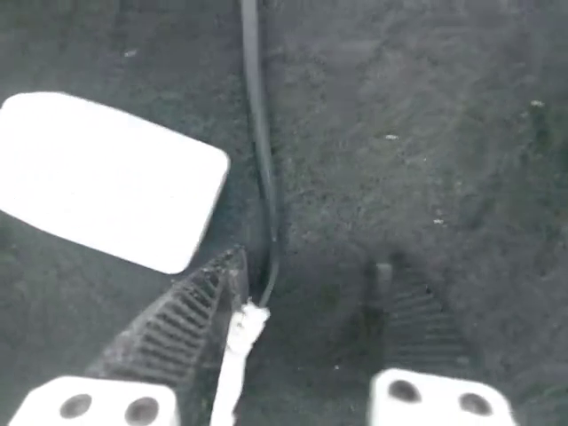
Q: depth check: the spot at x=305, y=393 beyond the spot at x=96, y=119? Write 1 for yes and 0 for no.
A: 1
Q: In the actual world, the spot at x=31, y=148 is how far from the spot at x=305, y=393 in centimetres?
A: 10.7
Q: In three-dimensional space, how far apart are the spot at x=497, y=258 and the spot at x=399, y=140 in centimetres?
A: 4.5
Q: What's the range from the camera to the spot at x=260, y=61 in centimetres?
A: 9.8
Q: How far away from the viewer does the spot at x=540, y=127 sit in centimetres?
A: 10.2
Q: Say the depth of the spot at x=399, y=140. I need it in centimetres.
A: 10.4
